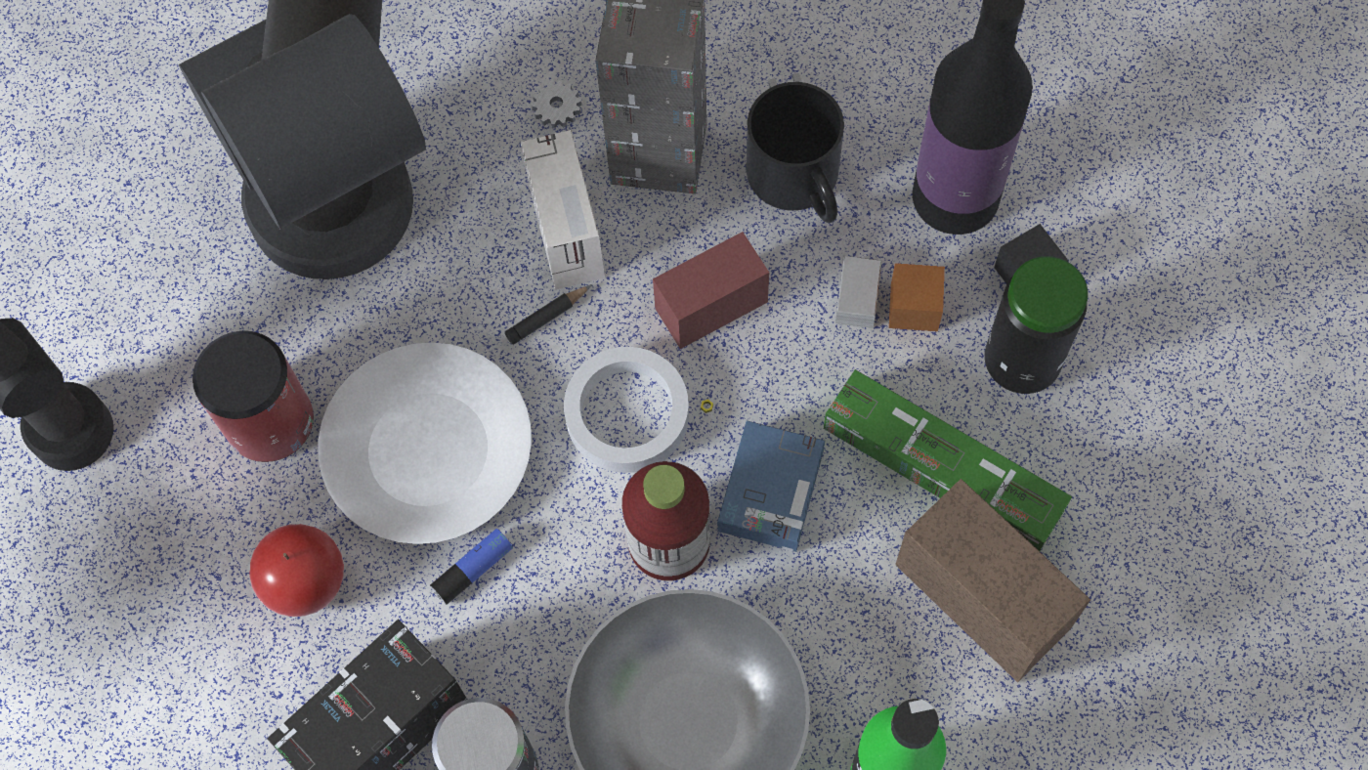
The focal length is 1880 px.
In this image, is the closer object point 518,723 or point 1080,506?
point 518,723

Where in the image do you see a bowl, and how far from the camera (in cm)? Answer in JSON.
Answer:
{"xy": [687, 689], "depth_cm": 147.3}

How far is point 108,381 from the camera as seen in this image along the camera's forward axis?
1583 millimetres

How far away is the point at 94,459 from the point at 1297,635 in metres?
0.980

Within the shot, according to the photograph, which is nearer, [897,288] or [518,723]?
[518,723]

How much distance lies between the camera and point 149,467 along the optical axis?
1.554 metres

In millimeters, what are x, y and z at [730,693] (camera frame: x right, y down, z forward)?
(36, 241, 1471)

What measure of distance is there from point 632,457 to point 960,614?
28.9 centimetres

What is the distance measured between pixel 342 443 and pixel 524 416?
151 mm

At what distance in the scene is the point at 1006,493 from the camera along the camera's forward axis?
1491mm

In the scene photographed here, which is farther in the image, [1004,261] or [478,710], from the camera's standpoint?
[1004,261]

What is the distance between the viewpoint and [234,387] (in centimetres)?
146.0

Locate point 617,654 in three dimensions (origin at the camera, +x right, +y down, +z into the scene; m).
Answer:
(-0.052, 0.209, 1.464)

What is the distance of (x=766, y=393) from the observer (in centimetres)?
156.8

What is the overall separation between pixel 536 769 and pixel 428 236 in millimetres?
475

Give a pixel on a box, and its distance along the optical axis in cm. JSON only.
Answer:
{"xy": [990, 579], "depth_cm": 141.1}

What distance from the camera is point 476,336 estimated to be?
1592 mm

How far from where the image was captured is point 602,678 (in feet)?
4.784

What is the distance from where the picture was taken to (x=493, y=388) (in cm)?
155.7
